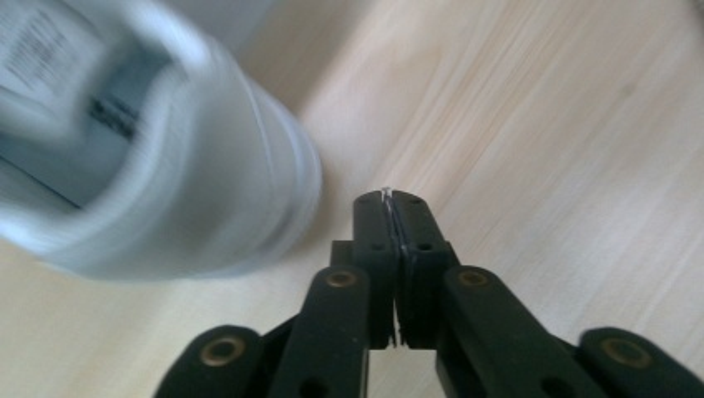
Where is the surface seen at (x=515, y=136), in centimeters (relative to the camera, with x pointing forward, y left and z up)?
(17.5, -7.9, 3.1)

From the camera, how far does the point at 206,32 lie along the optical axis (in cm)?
18.0

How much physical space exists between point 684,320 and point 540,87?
0.130 m

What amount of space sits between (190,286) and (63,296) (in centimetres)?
6.6

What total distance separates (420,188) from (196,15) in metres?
0.142

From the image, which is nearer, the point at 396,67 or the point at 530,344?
the point at 530,344

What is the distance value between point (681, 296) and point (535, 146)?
0.321 ft

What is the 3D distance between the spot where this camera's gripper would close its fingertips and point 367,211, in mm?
23

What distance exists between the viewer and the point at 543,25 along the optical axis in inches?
6.95

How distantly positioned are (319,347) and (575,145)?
0.564 ft

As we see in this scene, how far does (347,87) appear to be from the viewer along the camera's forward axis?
0.179m

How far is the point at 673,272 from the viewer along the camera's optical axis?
170 mm

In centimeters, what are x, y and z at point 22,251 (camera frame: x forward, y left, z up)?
(18.3, 16.9, -2.7)

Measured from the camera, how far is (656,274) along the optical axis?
17.0 centimetres

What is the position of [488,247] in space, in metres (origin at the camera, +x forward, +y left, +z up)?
(0.173, -0.066, -0.023)

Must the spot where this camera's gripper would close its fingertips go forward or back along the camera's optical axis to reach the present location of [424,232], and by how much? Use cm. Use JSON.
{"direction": "back", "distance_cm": 3.2}

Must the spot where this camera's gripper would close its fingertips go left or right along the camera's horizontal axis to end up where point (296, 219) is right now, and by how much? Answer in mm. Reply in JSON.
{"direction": "left", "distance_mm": 35}

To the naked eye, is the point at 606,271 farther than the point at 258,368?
Yes

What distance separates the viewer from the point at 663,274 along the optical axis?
0.557ft

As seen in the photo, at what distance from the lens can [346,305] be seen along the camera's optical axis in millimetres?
63

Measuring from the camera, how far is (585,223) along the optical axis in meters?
0.172

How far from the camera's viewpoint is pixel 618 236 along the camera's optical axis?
0.171m

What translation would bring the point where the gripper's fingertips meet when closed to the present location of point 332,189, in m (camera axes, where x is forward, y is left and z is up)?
(0.064, 0.019, 0.012)

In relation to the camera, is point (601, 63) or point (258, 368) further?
point (601, 63)

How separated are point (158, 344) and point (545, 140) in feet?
0.709
